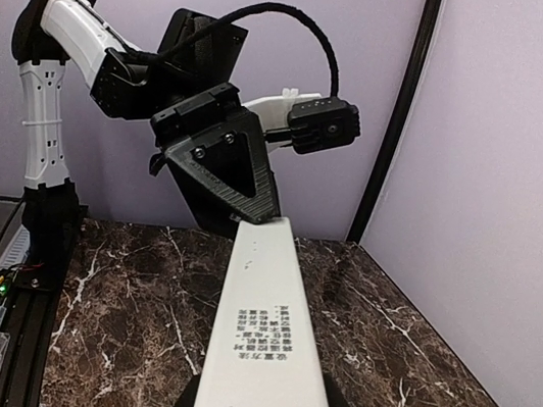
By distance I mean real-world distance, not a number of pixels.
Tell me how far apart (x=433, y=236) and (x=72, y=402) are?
758 millimetres

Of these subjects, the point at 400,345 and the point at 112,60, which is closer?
the point at 112,60

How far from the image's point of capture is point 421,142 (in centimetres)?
81.9

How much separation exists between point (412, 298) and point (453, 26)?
680 millimetres

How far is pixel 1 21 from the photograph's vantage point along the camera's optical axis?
1.628 ft

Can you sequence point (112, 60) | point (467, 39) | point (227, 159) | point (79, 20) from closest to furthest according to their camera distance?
point (227, 159) < point (112, 60) < point (79, 20) < point (467, 39)

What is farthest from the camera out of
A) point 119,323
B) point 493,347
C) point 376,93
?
point 376,93

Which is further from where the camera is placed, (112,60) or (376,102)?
(376,102)

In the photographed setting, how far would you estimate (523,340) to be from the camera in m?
0.483

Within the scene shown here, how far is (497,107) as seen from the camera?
0.603m

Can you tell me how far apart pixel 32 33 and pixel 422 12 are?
34.74 inches

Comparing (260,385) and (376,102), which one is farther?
(376,102)

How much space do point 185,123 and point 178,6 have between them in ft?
1.764

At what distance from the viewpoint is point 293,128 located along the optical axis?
256 millimetres

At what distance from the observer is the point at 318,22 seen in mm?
721

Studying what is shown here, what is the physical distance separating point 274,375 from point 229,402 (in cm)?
1.3

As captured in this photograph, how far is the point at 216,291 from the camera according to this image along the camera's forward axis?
603mm

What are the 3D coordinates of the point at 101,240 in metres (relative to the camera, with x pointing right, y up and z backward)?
(-0.336, -0.072, -0.635)

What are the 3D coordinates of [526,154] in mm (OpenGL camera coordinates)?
(478, 94, -534)

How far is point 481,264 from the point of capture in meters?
0.609

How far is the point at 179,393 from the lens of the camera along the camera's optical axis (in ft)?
1.266

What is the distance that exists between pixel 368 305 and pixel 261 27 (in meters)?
0.630

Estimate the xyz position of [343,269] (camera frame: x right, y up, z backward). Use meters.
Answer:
(0.168, -0.154, -0.794)
